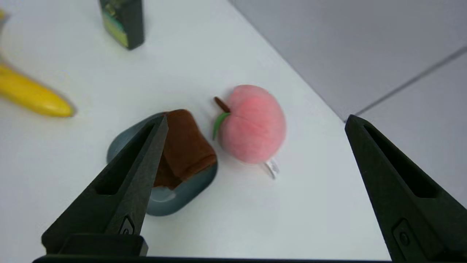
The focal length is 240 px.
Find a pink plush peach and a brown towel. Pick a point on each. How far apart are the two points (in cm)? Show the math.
Pink plush peach: pixel (252, 130), depth ≈ 32.7 cm
Brown towel: pixel (188, 154), depth ≈ 29.2 cm
Difference in the image plane ≈ 8.6 cm
Depth difference = 32.7 - 29.2 = 3.5 cm
Total distance = sqrt(difference in the image plane^2 + depth difference^2) = sqrt(8.6^2 + 3.5^2) = 9.3 cm
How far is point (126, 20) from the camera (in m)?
0.350
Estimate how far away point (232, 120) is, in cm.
34.1
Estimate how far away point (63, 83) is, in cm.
35.2
